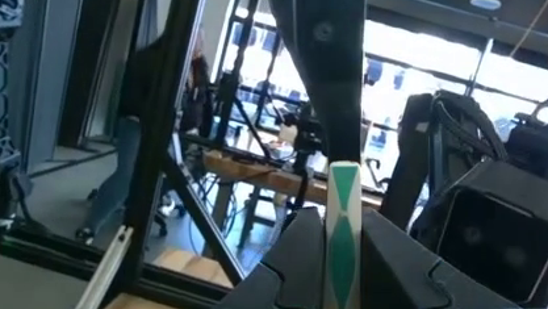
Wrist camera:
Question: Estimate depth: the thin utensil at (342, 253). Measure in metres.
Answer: 0.094

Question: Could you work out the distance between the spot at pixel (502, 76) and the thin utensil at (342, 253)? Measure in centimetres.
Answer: 452.3

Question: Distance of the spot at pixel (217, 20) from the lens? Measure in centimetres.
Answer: 348.6

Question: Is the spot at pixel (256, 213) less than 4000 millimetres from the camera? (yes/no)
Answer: yes

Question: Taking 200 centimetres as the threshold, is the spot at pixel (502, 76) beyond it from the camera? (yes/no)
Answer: yes

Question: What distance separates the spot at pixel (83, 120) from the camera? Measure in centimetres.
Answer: 373.0

